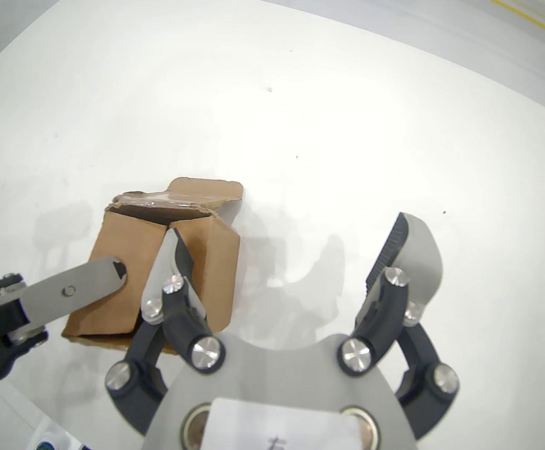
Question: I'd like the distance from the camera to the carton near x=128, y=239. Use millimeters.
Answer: 124 mm

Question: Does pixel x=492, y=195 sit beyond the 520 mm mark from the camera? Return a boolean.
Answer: False

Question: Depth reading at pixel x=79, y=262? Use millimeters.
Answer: 188 mm

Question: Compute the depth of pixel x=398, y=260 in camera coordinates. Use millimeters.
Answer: 79 mm

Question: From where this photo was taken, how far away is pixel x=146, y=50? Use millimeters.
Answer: 279 mm

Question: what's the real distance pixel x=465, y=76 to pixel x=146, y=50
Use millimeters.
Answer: 475 mm

